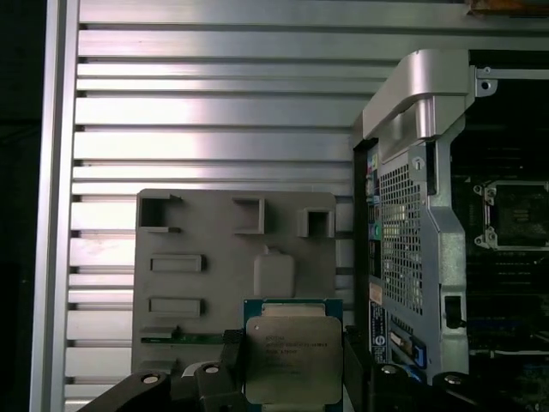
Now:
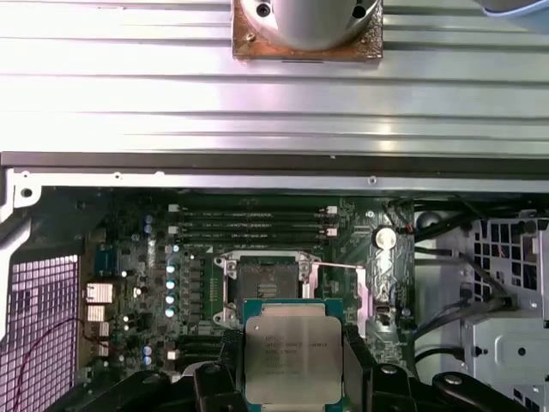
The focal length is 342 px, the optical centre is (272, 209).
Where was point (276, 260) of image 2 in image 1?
[528, 188]
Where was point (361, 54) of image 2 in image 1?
out of view
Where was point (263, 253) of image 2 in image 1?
[516, 183]
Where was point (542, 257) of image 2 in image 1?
out of view
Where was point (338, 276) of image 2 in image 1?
out of view
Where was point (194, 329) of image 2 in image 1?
hidden
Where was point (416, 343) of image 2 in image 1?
out of view
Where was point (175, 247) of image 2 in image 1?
hidden
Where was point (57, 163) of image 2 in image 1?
[515, 59]
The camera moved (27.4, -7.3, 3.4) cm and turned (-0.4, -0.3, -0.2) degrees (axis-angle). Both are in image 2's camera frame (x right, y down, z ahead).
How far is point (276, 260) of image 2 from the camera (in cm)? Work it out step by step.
Same point in image 1: (528, 188)
Lens distortion: small
With the camera's turn undone = (528, 188) rotated by (0.4, 0.3, 0.2) degrees = (531, 186)
Disparity in x = 531 - 276 = 255 px
Pixels from centre = 531 - 272 = 259 px
Depth = (focal length × move right - pixels from centre × move ahead) / disparity = (342 × 27.4 - 259 × 3.4) / 255 = (9370.8 - 880.6) / 255 = 8490.2 / 255 = 33.3 cm
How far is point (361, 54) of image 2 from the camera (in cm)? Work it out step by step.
Same point in image 1: out of view, so can't triangulate
Depth ≈ 35.3 cm
